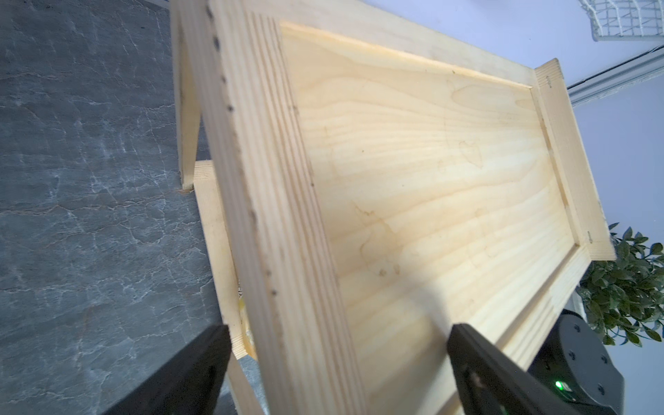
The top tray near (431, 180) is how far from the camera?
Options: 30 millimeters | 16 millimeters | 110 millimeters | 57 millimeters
110 millimeters

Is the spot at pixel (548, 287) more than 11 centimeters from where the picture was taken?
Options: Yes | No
Yes

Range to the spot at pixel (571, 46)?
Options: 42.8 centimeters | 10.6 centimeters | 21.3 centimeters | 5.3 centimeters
42.8 centimeters

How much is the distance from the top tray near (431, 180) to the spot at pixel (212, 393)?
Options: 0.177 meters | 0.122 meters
0.122 meters

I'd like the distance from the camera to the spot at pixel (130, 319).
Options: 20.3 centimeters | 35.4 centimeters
20.3 centimeters

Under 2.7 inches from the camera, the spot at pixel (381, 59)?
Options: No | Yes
No

